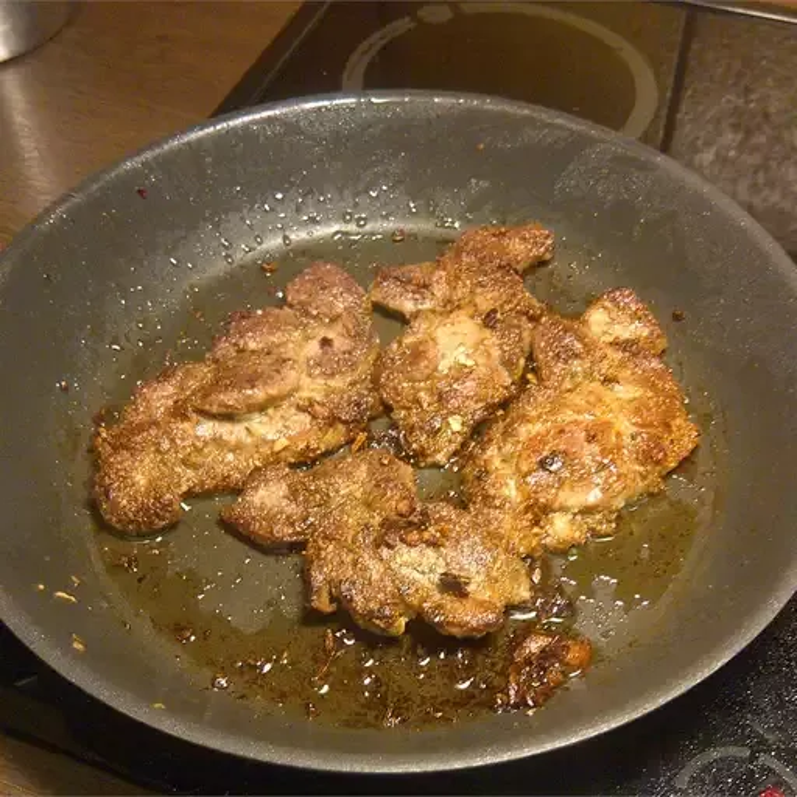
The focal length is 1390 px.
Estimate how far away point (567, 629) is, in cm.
49.4
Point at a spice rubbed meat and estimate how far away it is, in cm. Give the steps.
Position in the image: (385, 547)
Opposite edges: (248, 488), (522, 603)
Span in the image = √((522 - 248)² + (603 - 488)²) = 297 px
True span ≈ 10.5 cm
Depth = focal length · true span / span in the image = 1390 · 10.5 / 297 = 49.1 cm
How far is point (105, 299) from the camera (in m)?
0.59
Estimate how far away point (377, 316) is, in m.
0.59
